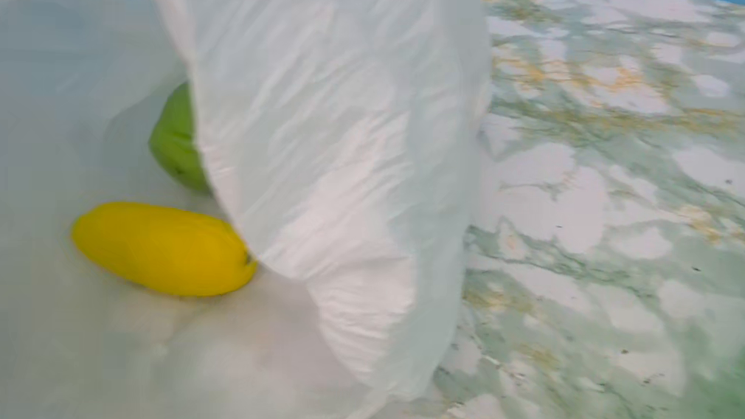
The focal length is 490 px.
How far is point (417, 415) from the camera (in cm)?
27.8
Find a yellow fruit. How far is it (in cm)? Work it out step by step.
Location: (178, 251)
Opposite edges: (71, 230), (255, 269)
Span in pixels = √((255 − 71)² + (269 − 230)²) = 188 px
Actual span ≈ 12.9 cm
Distance from the camera = focal length × actual span ÷ span in pixels = 490 × 12.9 ÷ 188 = 33.6 cm
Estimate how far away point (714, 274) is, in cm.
31.8
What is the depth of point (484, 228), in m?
0.354
